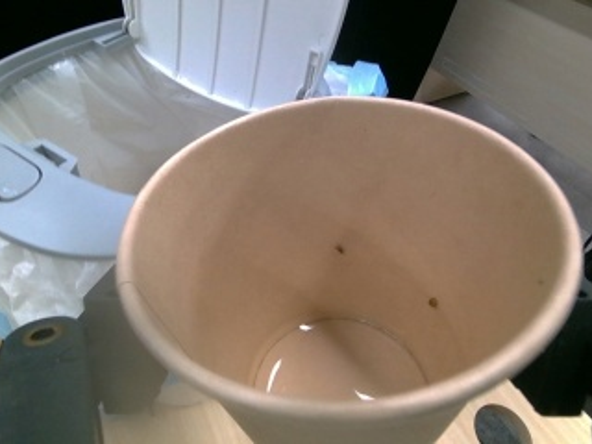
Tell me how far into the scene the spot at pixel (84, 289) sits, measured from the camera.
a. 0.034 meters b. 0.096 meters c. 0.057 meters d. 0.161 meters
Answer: d
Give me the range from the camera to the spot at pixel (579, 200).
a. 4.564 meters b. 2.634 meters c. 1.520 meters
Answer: c
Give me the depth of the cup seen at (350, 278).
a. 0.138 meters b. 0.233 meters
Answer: a
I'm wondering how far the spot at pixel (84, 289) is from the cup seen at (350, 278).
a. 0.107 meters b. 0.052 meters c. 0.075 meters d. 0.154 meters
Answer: a
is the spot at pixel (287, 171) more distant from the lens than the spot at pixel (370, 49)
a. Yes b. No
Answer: b
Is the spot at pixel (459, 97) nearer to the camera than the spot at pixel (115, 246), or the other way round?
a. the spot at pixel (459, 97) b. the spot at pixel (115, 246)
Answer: b
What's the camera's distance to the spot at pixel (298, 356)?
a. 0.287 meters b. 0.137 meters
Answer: b
